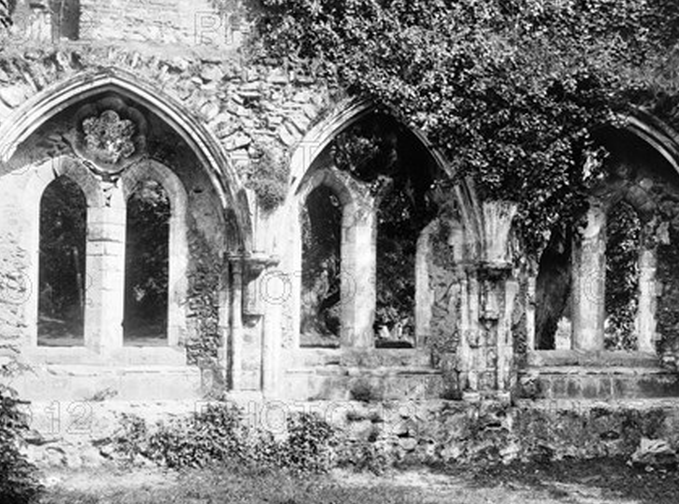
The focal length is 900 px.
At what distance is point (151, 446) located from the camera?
9544 millimetres

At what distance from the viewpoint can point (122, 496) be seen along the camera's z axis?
8.15 m

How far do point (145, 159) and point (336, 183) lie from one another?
7.44ft

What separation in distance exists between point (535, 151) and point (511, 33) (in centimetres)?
148

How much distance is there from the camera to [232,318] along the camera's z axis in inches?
401

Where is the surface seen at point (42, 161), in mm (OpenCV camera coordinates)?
(-3314, -1015, 10117)

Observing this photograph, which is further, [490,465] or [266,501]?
[490,465]

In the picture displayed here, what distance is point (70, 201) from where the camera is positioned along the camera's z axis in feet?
60.9

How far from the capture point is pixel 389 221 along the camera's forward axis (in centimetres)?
1146

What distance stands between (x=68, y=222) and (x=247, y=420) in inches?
419

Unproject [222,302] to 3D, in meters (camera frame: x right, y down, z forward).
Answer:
(-1.34, 0.57, 10.36)

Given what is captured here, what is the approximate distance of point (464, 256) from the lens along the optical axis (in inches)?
429

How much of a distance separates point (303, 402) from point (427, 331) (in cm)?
194

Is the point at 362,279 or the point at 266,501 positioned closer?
the point at 266,501

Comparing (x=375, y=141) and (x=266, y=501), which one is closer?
(x=266, y=501)

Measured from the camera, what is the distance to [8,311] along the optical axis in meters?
9.90

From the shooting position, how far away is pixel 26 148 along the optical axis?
10.0 metres

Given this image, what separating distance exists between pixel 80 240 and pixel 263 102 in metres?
10.3

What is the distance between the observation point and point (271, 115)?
1020 centimetres

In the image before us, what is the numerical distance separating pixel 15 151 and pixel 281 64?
10.1 feet

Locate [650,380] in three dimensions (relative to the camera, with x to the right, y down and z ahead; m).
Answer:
(3.99, 1.64, 11.51)
